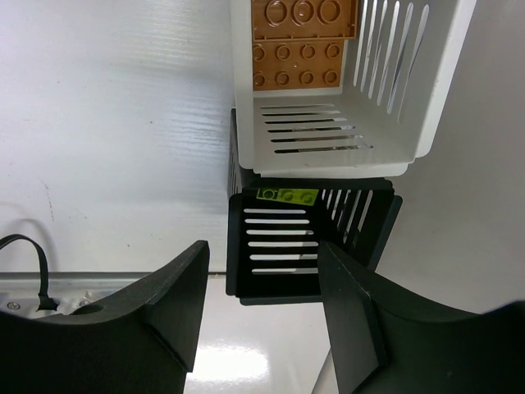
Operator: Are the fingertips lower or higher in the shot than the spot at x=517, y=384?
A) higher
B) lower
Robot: A)
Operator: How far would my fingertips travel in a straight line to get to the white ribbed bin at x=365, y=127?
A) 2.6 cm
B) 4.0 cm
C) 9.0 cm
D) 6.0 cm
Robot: C)
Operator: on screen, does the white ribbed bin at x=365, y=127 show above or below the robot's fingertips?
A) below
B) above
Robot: B)
